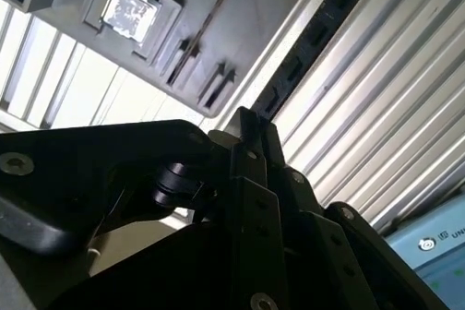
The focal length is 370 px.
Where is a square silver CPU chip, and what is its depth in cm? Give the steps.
Location: (130, 13)
Edges: (108, 1), (150, 25)
Span in pixels = sqrt((150 - 108)**2 + (25 - 1)**2) = 48 px
Physical span ~ 3.6 cm
Depth = focal length * physical span / span in pixels = 370 * 3.6 / 48 = 27.8 cm
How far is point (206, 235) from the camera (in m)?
0.086
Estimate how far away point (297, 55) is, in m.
0.149
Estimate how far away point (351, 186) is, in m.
0.371
